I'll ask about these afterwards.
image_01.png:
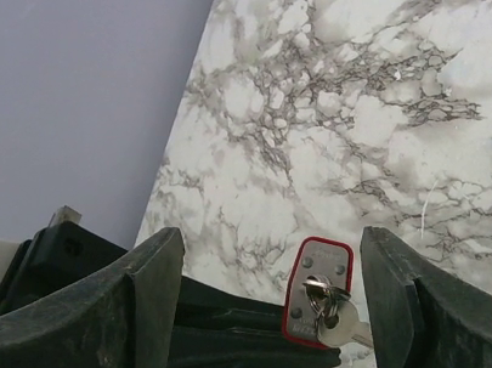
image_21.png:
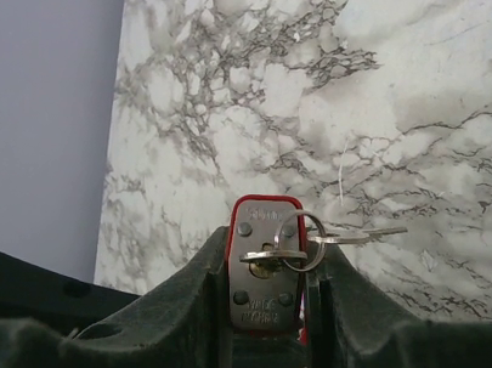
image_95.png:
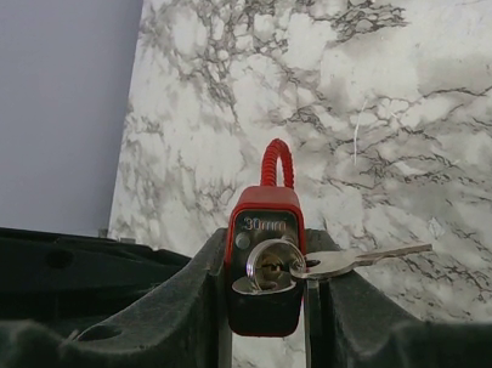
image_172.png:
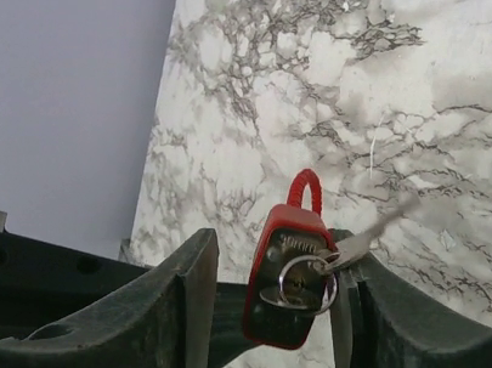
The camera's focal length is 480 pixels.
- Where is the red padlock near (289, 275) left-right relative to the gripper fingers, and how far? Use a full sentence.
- The lateral move that lines the hand up with the red padlock near (289, 275) is 0.5 cm to the right.
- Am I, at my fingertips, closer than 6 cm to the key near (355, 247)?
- yes
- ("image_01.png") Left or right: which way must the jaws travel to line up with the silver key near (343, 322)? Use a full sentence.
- Measured against the claw, the silver key near (343, 322) lies right.
